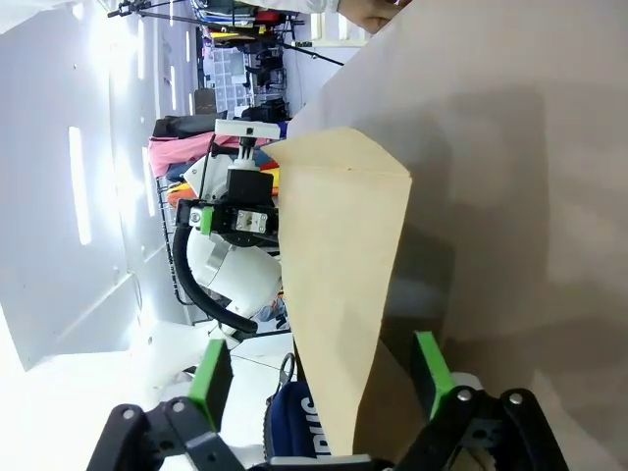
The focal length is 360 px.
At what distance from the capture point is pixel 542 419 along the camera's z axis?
0.295 ft

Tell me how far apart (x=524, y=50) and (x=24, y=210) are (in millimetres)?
2718

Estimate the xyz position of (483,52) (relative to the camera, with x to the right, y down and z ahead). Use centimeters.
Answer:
(7.6, -8.6, 13.3)

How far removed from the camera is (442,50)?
164 millimetres

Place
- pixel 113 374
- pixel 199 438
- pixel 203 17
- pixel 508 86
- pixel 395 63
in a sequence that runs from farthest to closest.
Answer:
pixel 203 17
pixel 113 374
pixel 395 63
pixel 508 86
pixel 199 438

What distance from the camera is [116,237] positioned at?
3.51m

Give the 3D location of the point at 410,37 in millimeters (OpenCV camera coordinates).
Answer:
(60, -129, 193)

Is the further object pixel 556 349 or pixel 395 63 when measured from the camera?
pixel 395 63

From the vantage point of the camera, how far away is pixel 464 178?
0.17 meters

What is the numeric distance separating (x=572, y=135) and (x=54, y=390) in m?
2.40

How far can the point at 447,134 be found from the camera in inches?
7.07

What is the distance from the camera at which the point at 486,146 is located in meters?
0.15

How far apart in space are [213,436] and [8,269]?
95.50 inches

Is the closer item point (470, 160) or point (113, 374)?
point (470, 160)

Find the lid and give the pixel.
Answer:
(343, 285)

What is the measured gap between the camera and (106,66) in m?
3.22

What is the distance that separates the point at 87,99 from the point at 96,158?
2.036 ft

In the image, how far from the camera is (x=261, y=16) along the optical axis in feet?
11.46
